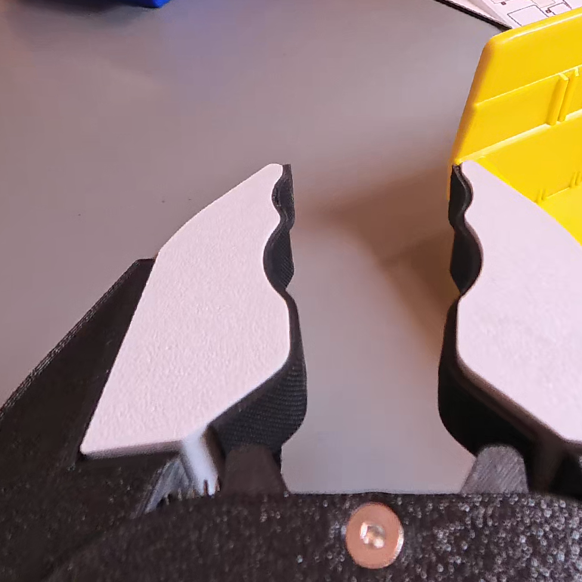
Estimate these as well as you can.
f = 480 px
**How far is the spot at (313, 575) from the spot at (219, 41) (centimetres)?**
That's roughly 38.3 centimetres.

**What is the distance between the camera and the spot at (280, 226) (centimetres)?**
Roughly 10.2 centimetres.

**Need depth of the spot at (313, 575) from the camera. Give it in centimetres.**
About 5.3 centimetres from the camera.

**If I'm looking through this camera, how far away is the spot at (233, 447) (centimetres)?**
I'd estimate 7.5 centimetres.

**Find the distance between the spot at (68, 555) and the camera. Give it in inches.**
Roughly 2.5 inches.

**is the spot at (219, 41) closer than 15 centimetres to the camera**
no

